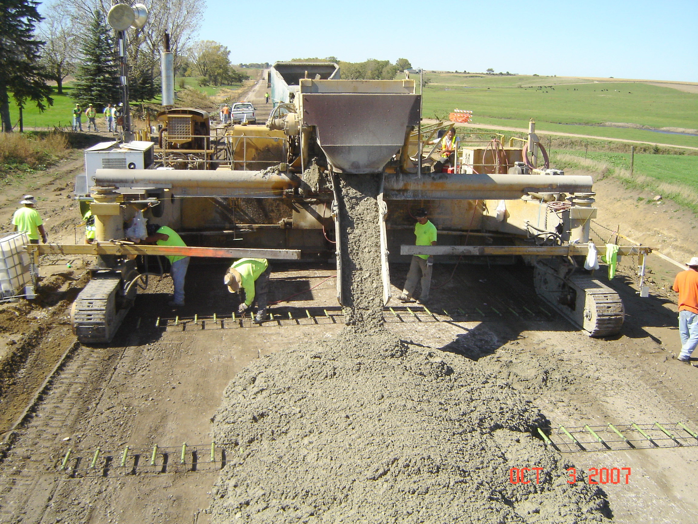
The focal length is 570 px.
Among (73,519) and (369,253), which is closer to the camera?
(73,519)

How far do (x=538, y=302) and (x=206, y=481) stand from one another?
6512 mm

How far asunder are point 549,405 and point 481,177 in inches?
144

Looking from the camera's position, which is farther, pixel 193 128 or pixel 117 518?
pixel 193 128

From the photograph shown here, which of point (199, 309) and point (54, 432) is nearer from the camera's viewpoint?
point (54, 432)

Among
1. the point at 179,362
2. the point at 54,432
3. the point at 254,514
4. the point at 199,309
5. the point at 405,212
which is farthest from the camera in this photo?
the point at 405,212

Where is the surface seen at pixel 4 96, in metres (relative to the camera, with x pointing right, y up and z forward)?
(-14.18, 6.81, 23.59)

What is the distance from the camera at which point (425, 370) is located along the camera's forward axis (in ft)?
19.6

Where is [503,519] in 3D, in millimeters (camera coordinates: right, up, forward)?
(1156, -1918, 4277)

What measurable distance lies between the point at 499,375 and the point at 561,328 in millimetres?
2321

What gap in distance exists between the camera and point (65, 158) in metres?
22.8

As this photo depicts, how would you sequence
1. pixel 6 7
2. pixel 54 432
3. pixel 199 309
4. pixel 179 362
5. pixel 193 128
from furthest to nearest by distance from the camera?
pixel 6 7
pixel 193 128
pixel 199 309
pixel 179 362
pixel 54 432

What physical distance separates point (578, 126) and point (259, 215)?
4030 cm

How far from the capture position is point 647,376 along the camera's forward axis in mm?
7195

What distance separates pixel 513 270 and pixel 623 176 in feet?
35.9

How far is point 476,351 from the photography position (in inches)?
298

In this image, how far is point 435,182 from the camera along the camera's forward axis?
27.6 feet

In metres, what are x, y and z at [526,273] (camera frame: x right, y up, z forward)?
(3.43, -0.22, 11.07)

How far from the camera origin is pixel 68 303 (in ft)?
29.5

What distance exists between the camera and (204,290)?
31.8 feet

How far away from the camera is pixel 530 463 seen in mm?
4879

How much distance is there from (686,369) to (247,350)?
569cm

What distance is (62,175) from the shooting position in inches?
799
